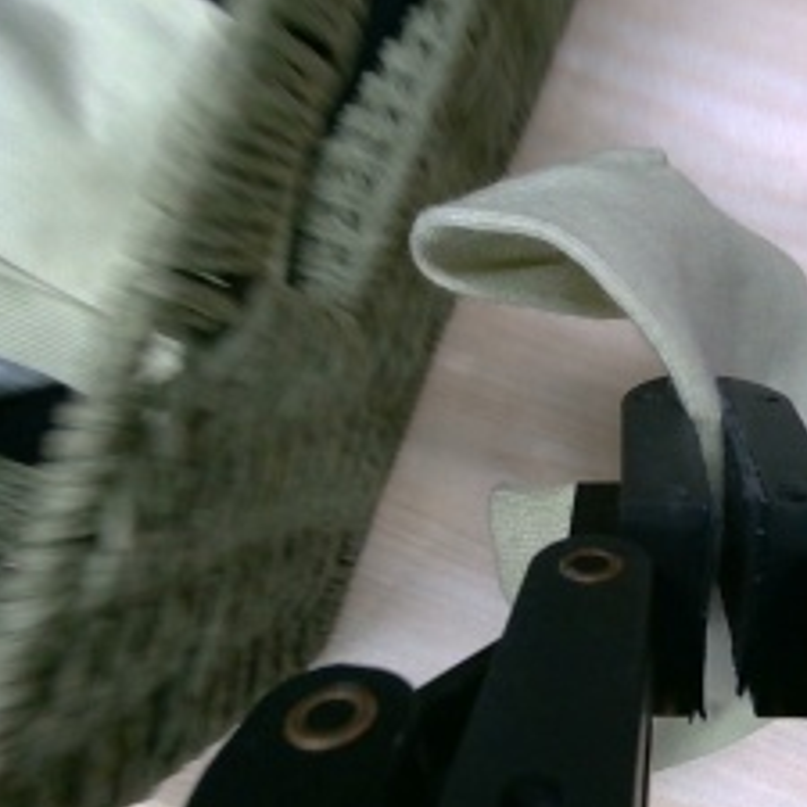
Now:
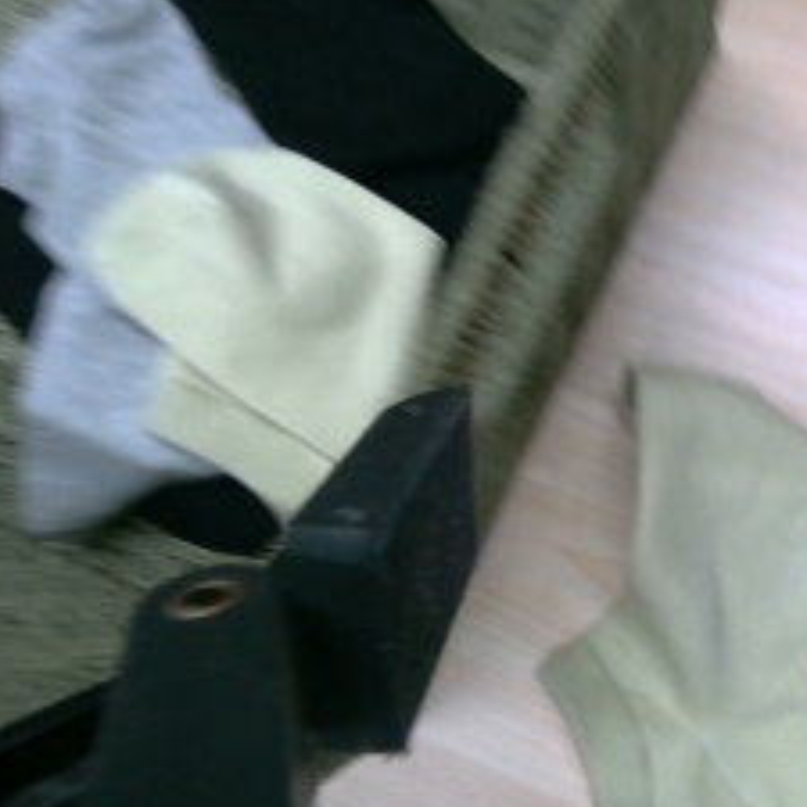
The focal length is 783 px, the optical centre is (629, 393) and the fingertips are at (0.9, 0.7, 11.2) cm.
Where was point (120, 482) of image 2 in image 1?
out of view
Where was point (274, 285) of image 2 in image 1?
[76, 128]
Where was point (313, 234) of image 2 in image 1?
[125, 56]
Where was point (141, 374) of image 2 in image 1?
out of view
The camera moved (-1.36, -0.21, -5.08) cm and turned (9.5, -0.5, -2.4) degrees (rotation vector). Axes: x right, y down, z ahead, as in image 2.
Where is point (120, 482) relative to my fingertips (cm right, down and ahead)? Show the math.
In image 1: out of view, so can't triangulate
Depth by eye ≈ 23.0 cm
Right of the camera = (x - centre x) × depth / focal length = (120 - 629) × 23.0 / 783 = -15.0 cm
Down from the camera = (y - centre y) × depth / focal length = (482 - 393) × 23.0 / 783 = 2.6 cm
Offset = (right, down, depth) - fingertips = (-15.0, 2.6, 23.0) - (0.9, 0.7, 11.2) = (-15.9, 1.9, 11.8) cm
Between the fingers? no
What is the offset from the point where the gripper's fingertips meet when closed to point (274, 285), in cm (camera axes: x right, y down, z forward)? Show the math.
In image 1: (76, 128)
Lens distortion: small
Corrected for the turn = (76, 128) rotated by (-9.5, 0.5, 2.4) degrees = (118, 246)
Parallax in x = 118 - 274 = -156 px
Pixels from centre = 118 - 629 = -511 px
Depth = (focal length × move right - pixels from centre × move ahead) / parallax = (783 × (-1.36) - (-511) × (-5.08)) / (-156) = (-1064.88 - 2595.88) / (-156) = -3660.76 / (-156) = 23.5 cm
Right of the camera = (x - centre x) × depth / focal length = (274 - 629) × 23.5 / 783 = -10.7 cm
Down from the camera = (y - centre y) × depth / focal length = (285 - 393) × 23.5 / 783 = -3.2 cm
Offset = (right, down, depth) - fingertips = (-10.7, -3.2, 23.5) - (0.9, 0.7, 11.2) = (-11.6, -3.9, 12.3) cm
Between the fingers? no
